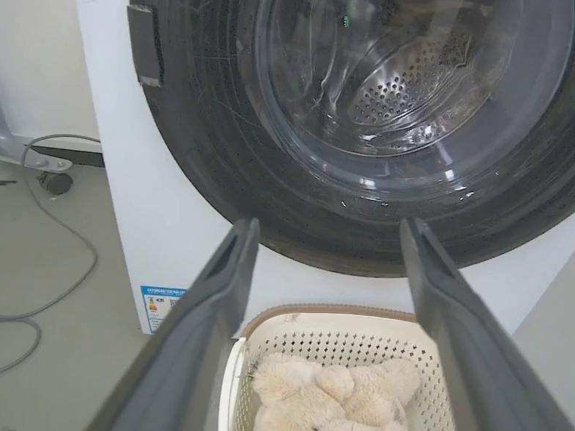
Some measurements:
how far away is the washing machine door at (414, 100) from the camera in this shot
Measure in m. roughly 0.41 m
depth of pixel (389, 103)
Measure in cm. roughly 41 cm
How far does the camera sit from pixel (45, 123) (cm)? roughly 98 cm
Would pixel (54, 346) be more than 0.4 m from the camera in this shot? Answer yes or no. yes
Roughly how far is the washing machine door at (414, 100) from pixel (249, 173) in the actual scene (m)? roughly 0.21 m
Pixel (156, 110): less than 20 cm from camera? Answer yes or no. no
